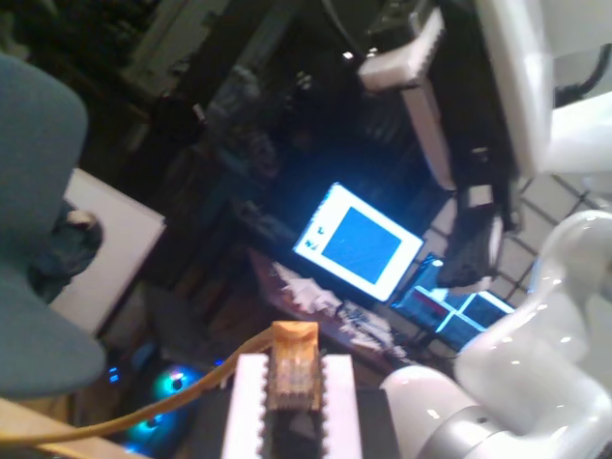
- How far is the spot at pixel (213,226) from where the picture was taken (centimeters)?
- Around 265.3 cm
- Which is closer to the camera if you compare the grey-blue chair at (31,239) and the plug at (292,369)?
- The plug
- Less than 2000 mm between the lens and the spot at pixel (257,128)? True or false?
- False
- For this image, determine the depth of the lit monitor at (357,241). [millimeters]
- Around 2247 mm
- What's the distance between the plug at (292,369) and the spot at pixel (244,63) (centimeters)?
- Around 274.5 cm
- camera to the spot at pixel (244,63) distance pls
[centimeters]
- Around 273.7 cm
